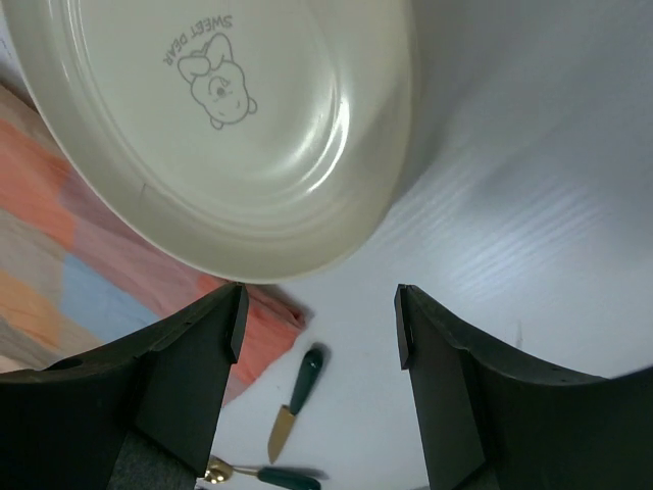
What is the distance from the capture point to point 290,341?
25.2 centimetres

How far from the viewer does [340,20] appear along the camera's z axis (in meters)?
0.148

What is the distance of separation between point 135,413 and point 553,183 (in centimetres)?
15.5

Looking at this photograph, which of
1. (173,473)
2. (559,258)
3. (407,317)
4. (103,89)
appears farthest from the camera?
(103,89)

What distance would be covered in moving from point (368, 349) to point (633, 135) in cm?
17.1

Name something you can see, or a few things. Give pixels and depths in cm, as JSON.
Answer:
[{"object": "plate", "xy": [225, 123], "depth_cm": 19.3}]

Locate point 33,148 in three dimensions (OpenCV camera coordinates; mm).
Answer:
(-187, -58, 245)

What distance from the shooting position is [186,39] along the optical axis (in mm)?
177

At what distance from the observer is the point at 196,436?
105mm

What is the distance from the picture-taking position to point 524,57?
13.5 cm

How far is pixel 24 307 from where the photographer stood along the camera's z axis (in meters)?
0.397

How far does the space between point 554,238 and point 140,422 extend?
0.160 meters

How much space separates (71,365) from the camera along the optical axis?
74mm

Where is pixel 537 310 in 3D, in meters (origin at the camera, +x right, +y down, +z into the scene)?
(0.095, 0.032, 0.187)

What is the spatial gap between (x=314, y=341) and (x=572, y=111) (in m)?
0.192

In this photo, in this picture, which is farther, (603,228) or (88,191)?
(88,191)

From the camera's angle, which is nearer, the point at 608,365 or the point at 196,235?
the point at 608,365

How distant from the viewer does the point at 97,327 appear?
361 mm
